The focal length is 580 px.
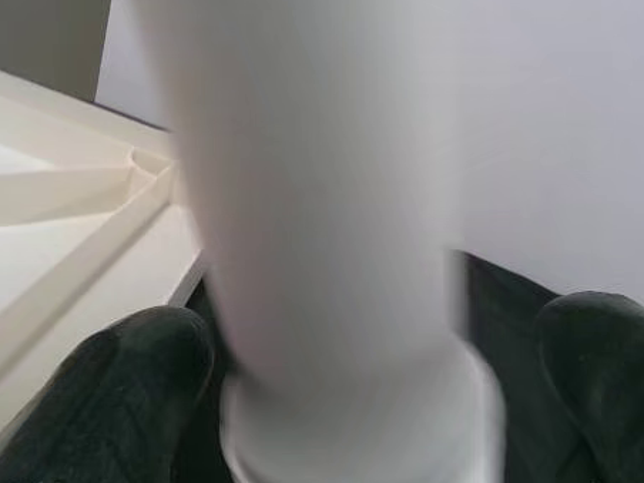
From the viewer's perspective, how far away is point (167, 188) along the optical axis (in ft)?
1.35

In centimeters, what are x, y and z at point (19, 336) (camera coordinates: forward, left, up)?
(23.0, 12.1, -3.8)

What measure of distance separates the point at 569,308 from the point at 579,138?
0.42 meters

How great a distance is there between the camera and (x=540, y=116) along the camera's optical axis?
1.536ft

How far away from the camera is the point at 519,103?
1.535 feet

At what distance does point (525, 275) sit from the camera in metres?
0.51

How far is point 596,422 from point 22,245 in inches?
11.78

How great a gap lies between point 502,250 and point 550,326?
42.0cm

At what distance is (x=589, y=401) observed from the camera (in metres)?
0.08

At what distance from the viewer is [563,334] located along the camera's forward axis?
9.3cm

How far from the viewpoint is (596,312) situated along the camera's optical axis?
0.09 metres

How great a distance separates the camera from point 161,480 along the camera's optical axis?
2.89 inches

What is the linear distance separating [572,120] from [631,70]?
5.4 cm

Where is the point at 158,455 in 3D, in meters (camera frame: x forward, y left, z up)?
(0.073, 0.021, -0.027)

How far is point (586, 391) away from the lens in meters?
0.09

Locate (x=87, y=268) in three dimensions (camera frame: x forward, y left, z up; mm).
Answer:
(298, 120, -14)

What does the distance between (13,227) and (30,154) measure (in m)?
0.11

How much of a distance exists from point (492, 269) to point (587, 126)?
0.449 ft
